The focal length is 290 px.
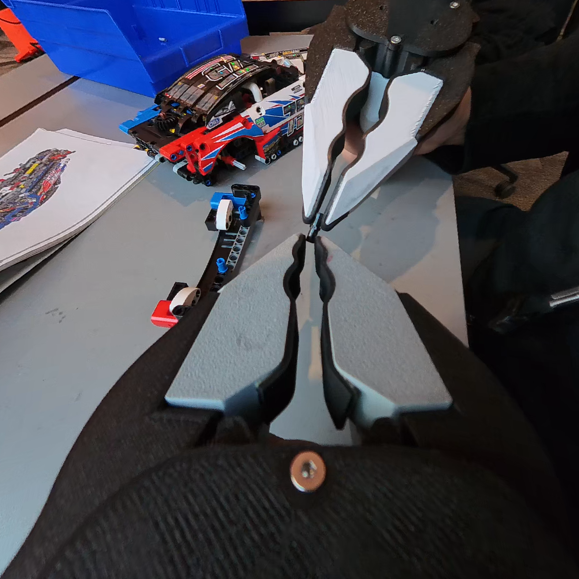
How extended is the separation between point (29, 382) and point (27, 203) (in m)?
0.197

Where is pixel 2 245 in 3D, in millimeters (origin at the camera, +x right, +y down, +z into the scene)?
(-226, -37, 250)

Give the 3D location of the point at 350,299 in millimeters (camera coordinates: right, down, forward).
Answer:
(20, 3, 92)

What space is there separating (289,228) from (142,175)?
0.596 ft

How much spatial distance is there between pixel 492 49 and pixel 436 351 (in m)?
1.135

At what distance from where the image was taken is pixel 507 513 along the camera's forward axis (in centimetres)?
4.6

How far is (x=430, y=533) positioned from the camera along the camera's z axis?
0.045m

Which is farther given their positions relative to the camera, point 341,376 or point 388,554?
point 341,376

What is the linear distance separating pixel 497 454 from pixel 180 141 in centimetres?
28.4

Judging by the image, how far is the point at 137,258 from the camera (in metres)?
0.247

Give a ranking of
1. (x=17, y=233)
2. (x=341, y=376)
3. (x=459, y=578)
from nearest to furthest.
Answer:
1. (x=459, y=578)
2. (x=341, y=376)
3. (x=17, y=233)

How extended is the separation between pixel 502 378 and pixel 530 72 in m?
0.252

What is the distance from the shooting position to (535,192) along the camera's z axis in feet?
3.525

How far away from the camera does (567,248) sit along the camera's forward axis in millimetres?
156

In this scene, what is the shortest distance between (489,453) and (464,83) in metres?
0.173

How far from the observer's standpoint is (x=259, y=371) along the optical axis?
73 mm

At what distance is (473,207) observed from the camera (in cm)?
34.6

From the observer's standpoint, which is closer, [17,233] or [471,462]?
[471,462]

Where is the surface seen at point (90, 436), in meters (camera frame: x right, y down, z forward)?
(-0.039, 0.028, 0.064)

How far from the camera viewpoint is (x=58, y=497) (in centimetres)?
5.9

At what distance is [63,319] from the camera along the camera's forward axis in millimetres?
223

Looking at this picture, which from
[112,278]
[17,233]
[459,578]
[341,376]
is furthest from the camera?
[17,233]

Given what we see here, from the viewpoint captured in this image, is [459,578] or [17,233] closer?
[459,578]
